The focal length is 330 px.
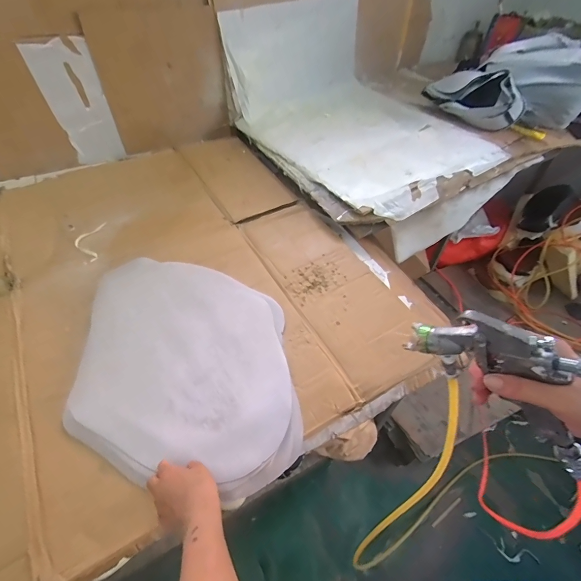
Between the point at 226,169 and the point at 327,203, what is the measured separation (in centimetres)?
40.5

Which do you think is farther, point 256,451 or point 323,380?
point 323,380

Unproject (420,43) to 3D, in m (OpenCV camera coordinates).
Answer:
(0.567, -1.077, 1.445)

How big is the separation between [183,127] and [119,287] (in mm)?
745

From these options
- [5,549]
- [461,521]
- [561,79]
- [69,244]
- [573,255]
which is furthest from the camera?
[573,255]

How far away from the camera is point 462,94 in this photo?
1.160m

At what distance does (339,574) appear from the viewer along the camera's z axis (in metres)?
1.047

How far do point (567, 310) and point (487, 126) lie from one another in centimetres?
109.3

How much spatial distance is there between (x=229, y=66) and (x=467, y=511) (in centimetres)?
172.4

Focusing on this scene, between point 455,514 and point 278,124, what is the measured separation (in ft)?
4.871

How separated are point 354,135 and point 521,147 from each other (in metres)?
0.552

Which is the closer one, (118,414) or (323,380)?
(118,414)

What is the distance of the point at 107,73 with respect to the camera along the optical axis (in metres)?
1.052

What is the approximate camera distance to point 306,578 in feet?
3.398

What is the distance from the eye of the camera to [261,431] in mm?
579

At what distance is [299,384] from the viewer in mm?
660

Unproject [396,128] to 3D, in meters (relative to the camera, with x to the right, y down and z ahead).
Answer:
(0.338, -0.518, 1.064)

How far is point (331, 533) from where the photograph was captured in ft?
3.611

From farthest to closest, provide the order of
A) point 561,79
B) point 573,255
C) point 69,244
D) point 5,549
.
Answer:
1. point 573,255
2. point 561,79
3. point 69,244
4. point 5,549

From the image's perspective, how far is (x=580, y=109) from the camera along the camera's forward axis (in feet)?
3.590

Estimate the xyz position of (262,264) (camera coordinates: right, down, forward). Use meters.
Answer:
(-0.073, -0.067, 0.866)

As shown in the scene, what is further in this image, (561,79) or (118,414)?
(561,79)

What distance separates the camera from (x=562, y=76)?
100.9 cm
